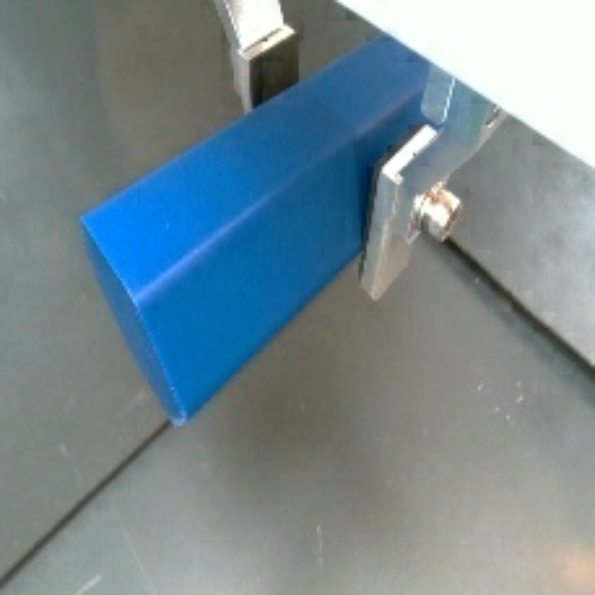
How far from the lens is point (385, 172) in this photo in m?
0.115

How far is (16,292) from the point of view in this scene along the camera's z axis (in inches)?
7.49

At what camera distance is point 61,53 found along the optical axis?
192 millimetres

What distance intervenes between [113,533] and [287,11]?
0.246 m

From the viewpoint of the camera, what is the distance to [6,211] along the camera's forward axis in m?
0.186

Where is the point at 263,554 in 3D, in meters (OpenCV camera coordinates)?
(-0.017, 0.100, 0.209)

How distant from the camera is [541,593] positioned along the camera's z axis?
0.204 m

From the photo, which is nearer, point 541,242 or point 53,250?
point 53,250

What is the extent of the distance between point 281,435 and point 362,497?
52 millimetres

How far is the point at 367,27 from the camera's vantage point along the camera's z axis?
284 mm

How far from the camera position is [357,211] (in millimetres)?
136

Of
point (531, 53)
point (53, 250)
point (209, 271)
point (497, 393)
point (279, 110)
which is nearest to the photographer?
point (531, 53)

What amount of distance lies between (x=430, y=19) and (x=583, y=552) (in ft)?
0.773

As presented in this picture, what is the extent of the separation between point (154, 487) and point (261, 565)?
0.218 feet

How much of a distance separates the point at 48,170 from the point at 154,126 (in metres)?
0.054

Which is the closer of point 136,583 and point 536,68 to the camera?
point 536,68

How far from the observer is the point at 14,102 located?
185mm

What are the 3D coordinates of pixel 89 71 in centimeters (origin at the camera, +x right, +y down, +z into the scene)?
(-10.3, -8.4, 19.9)

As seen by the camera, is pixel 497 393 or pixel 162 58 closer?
pixel 162 58

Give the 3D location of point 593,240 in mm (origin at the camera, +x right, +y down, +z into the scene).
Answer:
(184, -27, 250)

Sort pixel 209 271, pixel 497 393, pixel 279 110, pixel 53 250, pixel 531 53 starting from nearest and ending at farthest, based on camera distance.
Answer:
pixel 531 53 < pixel 209 271 < pixel 279 110 < pixel 53 250 < pixel 497 393

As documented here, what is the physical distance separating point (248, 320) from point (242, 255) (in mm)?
16

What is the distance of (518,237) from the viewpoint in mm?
271
